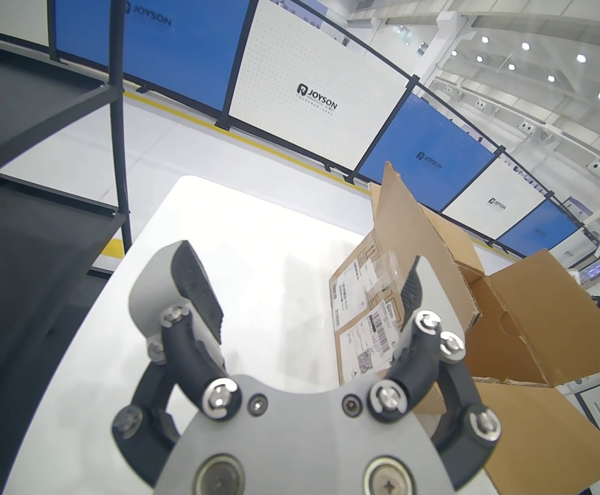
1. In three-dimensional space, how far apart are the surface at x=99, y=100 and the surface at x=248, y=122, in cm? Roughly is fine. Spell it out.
Two hundred three centimetres.
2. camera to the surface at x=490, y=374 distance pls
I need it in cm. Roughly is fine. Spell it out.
Thirty-nine centimetres.
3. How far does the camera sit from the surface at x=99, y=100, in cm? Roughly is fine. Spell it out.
Thirty-eight centimetres.
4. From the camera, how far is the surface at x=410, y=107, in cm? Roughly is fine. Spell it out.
Two hundred sixteen centimetres.
